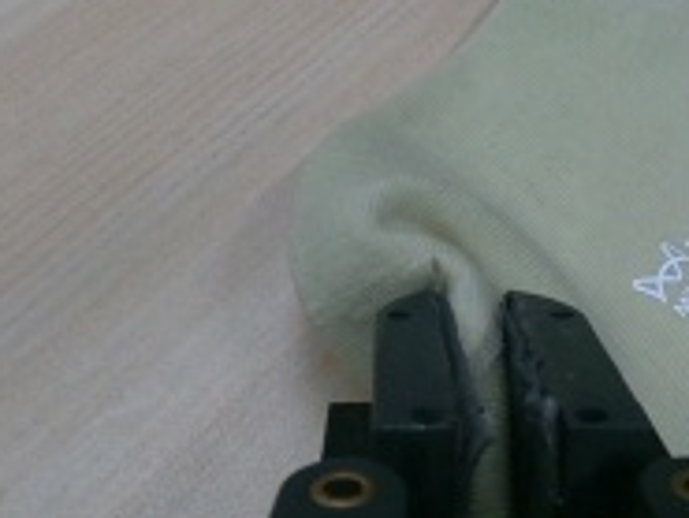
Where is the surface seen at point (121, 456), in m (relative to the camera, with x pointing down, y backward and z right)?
(0.030, -0.122, -0.033)

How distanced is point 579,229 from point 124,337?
7.9 cm

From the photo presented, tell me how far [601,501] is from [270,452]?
0.206 ft

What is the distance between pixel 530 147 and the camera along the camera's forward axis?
15.2 centimetres

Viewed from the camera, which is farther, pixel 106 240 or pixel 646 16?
pixel 646 16

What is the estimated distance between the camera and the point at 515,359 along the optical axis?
0.302 ft

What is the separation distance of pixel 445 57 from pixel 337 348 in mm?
71

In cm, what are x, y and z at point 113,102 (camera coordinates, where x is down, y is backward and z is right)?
(-2.9, -15.7, -4.3)

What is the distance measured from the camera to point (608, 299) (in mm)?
133

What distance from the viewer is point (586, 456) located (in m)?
0.07

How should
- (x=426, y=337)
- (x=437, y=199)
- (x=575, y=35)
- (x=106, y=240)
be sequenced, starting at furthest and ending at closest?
(x=575, y=35)
(x=106, y=240)
(x=437, y=199)
(x=426, y=337)

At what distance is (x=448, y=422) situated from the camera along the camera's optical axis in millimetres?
70

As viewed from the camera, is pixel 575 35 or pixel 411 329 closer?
pixel 411 329

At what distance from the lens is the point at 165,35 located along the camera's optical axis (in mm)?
167

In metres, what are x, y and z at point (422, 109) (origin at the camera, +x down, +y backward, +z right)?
(-0.028, -0.156, 0.015)

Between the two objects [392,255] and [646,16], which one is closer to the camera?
[392,255]

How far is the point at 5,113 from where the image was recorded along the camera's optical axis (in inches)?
6.14

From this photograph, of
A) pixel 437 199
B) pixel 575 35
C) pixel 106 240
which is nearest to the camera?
pixel 437 199

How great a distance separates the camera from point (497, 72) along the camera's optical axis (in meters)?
0.16

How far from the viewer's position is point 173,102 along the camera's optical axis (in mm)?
158

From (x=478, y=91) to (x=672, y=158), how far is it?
40 millimetres

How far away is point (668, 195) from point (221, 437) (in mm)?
91
